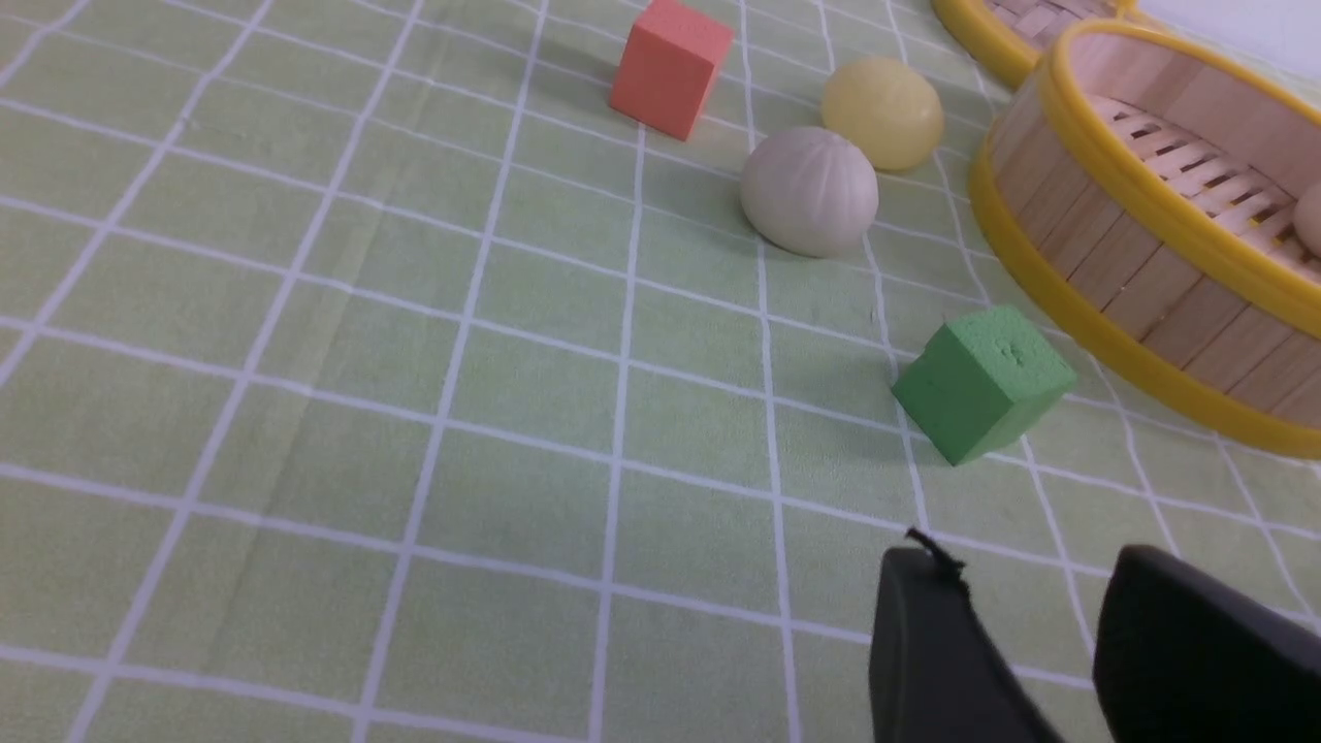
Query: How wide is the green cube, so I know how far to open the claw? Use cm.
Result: 4.8 cm
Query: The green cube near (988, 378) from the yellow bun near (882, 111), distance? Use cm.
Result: 15.5 cm
